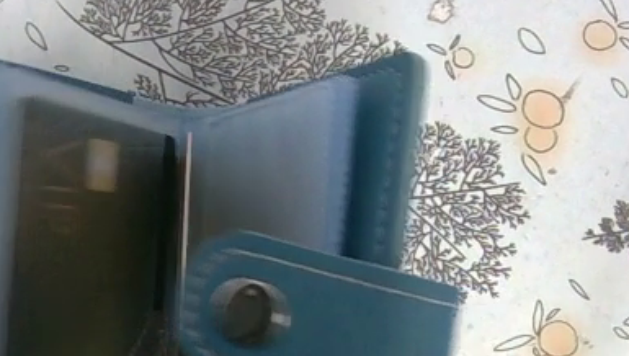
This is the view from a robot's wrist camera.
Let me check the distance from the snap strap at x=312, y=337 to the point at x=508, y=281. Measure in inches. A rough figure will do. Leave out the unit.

4

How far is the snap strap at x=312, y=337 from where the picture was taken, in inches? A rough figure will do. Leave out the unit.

4

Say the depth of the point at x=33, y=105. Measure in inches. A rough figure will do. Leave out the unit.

5

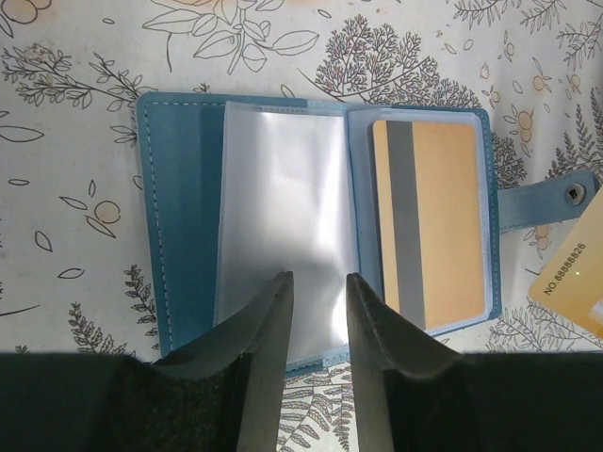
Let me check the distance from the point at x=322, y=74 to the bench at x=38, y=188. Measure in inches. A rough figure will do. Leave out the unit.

4

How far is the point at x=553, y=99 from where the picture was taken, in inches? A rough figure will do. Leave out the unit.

9

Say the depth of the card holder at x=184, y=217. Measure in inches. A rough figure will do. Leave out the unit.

5

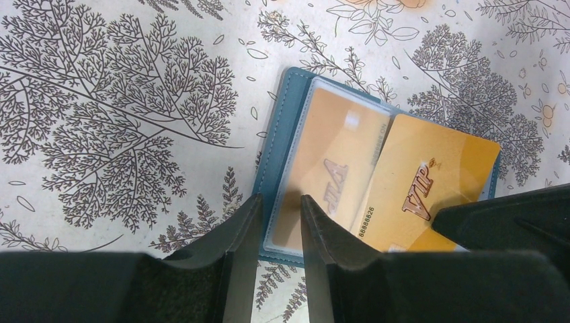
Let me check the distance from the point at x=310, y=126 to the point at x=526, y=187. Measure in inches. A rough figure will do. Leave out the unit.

7

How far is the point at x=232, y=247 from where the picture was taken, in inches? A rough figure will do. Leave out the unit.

3

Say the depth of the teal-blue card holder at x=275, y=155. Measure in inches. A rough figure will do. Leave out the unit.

6

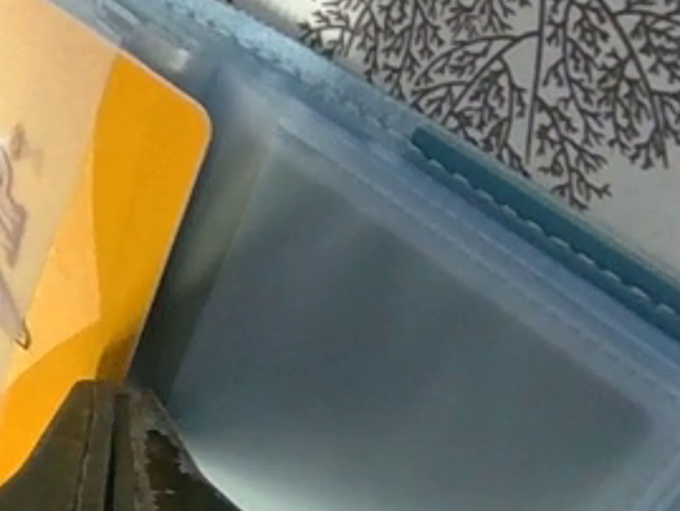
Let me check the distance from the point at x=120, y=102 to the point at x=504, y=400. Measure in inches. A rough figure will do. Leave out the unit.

2

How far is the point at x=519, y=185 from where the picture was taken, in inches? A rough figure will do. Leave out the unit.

5

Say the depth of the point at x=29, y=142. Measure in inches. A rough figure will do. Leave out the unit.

6

